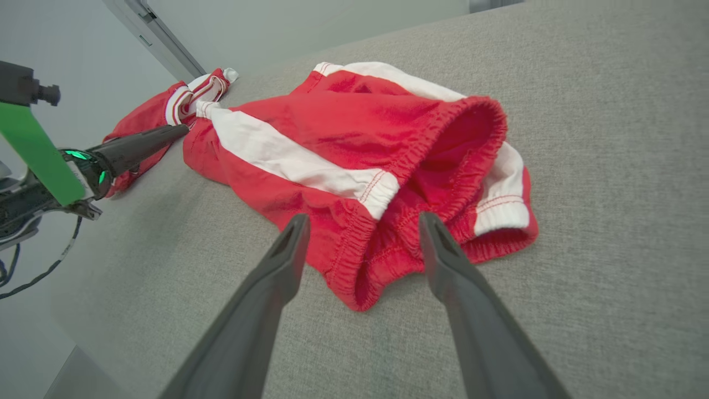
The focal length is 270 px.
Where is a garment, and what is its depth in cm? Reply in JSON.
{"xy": [373, 148], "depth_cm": 16.4}
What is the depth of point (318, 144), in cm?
18.7
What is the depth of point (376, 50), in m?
0.332
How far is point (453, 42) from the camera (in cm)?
27.4
